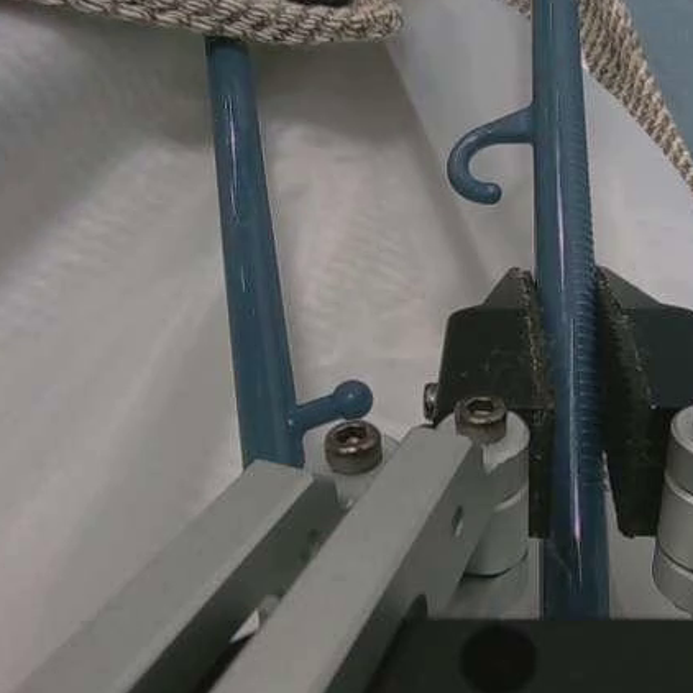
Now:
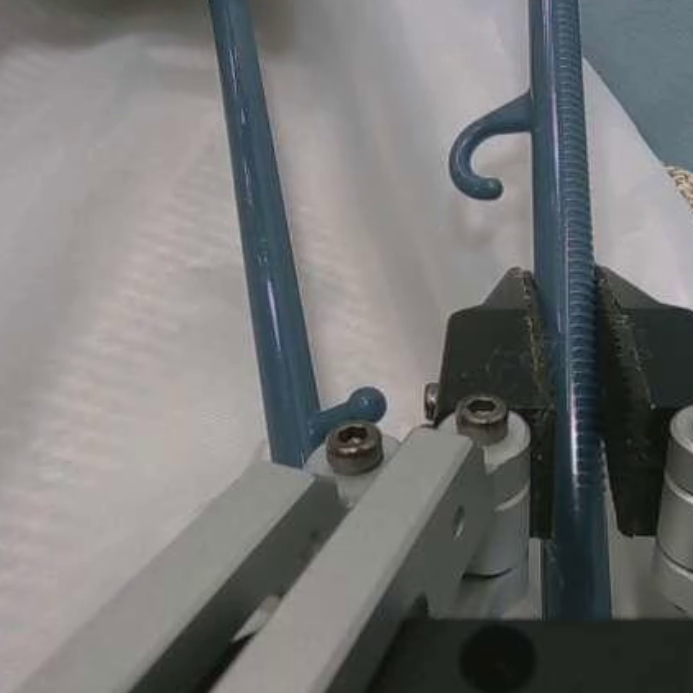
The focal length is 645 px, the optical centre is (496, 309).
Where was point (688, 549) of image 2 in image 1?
moved
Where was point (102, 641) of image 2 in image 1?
on the gripper
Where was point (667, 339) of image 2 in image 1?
on the gripper
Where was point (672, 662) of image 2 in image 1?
on the gripper
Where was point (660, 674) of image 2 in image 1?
on the gripper
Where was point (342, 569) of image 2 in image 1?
on the gripper
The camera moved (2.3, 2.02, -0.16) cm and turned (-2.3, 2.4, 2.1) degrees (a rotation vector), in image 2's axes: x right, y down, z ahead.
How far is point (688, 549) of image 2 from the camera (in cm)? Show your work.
In image 1: it moved, so can't triangulate
Depth by eye ≈ 12.4 cm
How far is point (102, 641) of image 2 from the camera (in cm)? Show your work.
In image 1: it moves with the camera, so can't triangulate
Depth by eye ≈ 7.5 cm
